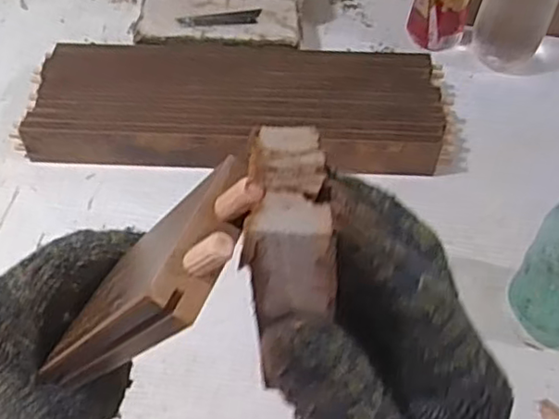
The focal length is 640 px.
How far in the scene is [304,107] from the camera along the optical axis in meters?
0.719

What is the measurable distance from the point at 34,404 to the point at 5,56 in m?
0.711

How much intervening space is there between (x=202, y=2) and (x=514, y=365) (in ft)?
1.858

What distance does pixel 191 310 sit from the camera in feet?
0.564

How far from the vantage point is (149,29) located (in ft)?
2.583

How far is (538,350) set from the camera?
60.6 cm

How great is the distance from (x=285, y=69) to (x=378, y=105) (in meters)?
0.120

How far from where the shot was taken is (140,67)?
0.743 meters

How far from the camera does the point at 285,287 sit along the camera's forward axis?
18.0 centimetres

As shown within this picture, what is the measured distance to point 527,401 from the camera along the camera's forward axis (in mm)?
587

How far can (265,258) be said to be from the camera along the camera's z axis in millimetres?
174

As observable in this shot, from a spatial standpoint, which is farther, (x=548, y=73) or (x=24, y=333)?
(x=548, y=73)

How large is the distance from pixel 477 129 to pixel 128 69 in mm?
425

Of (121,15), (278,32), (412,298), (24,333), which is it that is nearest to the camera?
(412,298)

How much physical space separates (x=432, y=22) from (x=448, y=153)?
218 mm

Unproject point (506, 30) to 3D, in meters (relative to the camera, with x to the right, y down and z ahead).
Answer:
(0.285, -0.225, 0.809)

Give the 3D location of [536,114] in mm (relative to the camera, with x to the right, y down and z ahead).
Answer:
(319, -119, 805)

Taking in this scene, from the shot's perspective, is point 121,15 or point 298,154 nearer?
point 298,154

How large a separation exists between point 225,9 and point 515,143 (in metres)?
0.399

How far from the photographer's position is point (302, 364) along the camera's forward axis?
7.02 inches

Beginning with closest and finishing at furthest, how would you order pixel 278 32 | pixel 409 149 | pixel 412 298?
pixel 412 298 → pixel 409 149 → pixel 278 32

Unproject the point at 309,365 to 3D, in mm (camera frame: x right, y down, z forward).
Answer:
(8, 43, 178)
